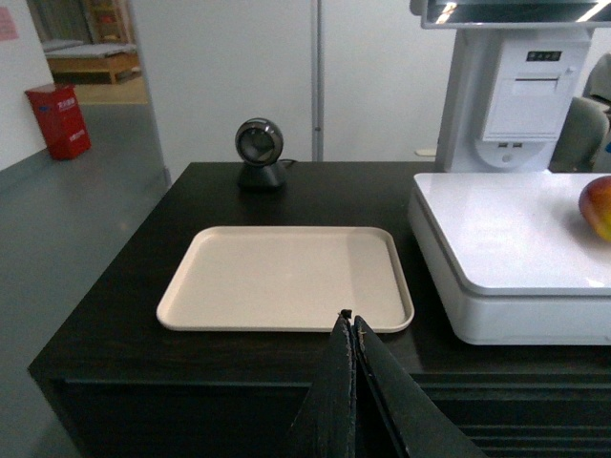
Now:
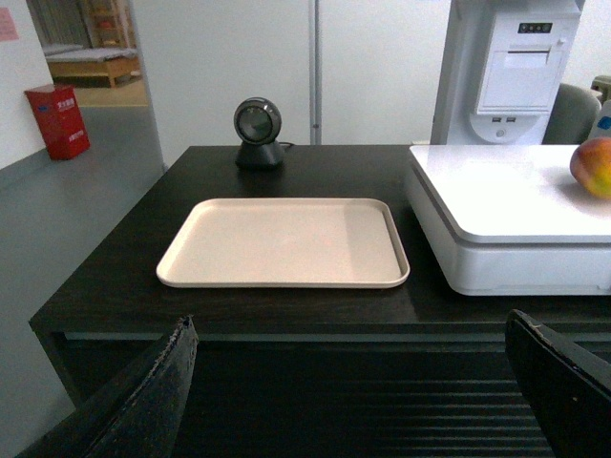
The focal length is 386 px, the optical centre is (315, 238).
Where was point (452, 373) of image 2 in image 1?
[456, 421]
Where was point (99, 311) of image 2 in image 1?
[99, 357]
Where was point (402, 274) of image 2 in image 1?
[406, 317]
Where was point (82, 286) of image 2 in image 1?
[82, 328]
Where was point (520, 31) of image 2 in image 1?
[529, 59]
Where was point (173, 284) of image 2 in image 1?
[173, 328]
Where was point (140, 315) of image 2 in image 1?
[141, 362]
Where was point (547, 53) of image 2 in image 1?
[556, 81]
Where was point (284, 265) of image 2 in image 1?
[287, 305]
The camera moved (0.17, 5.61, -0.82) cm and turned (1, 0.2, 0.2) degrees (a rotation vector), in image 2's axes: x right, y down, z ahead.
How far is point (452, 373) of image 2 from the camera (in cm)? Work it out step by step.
In image 1: (456, 421)
Lens distortion: small
With the camera's turn undone = (456, 421) rotated by (-1, -0.2, -0.2) degrees = (456, 429)
Parallax in y = 429 - 373 = 56 px
Pixels from centre = 429 - 238 = 191 px
Depth = (focal length * move down - pixels from centre * move ahead) / parallax = (386 * 5.61 - 191 * (-0.82)) / 56 = (2165.46 - (-156.62)) / 56 = 2322.08 / 56 = 41.5 cm
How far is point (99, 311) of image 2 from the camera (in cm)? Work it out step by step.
In image 1: (99, 357)
Lens distortion: small
With the camera's turn undone = (99, 357) rotated by (-1, -0.2, -0.2) degrees = (96, 365)
Parallax in y = 365 - 311 = 54 px
Pixels from centre = 365 - 238 = 127 px
Depth = (focal length * move down - pixels from centre * move ahead) / parallax = (386 * 5.61 - 127 * (-0.82)) / 54 = (2165.46 - (-104.14)) / 54 = 2269.6 / 54 = 42.0 cm
